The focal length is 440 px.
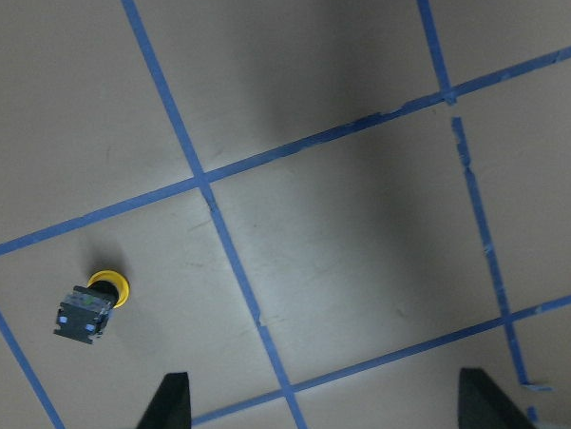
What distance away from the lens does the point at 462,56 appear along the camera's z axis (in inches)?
15.58

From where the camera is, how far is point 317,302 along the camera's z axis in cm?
44.4

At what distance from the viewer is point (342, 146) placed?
41.0 centimetres

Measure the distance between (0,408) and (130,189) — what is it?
27.9 cm

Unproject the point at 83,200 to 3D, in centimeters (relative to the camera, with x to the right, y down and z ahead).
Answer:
(-19.0, -1.3, 41.4)

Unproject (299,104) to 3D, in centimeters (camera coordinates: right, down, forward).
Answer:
(1.3, -10.0, 40.0)

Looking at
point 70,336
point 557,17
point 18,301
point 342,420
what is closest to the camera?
point 70,336

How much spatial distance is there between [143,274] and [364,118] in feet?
0.85

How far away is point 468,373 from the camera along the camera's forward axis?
5.41 inches

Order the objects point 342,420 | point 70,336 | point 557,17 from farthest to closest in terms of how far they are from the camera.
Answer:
point 342,420 > point 557,17 > point 70,336

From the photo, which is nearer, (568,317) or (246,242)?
(246,242)

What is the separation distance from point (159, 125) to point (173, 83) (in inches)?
1.54

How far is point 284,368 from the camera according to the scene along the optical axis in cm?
45.9

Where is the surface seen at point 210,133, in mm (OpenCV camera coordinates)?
(-68, -74, 404)

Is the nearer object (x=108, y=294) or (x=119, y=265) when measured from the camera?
(x=108, y=294)

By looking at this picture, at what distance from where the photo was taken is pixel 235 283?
437 mm

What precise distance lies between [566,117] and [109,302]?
0.45 m

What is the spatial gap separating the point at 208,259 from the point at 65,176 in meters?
0.15

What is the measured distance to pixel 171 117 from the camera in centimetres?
40.0

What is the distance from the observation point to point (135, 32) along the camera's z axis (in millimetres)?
383

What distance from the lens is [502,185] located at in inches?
16.63

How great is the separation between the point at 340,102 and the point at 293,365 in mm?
269

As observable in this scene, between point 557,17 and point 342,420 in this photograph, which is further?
point 342,420
